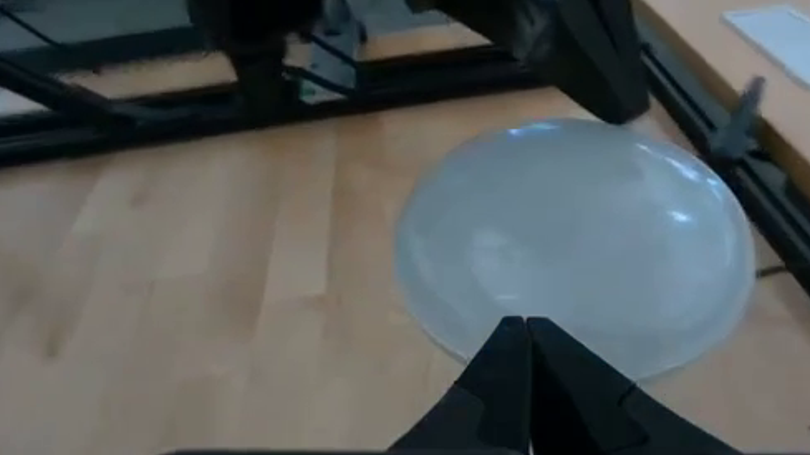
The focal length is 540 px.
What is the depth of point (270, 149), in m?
0.499
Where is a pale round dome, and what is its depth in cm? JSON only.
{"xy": [572, 225], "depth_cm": 15.5}
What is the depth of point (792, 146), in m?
0.438
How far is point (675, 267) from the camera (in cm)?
14.7
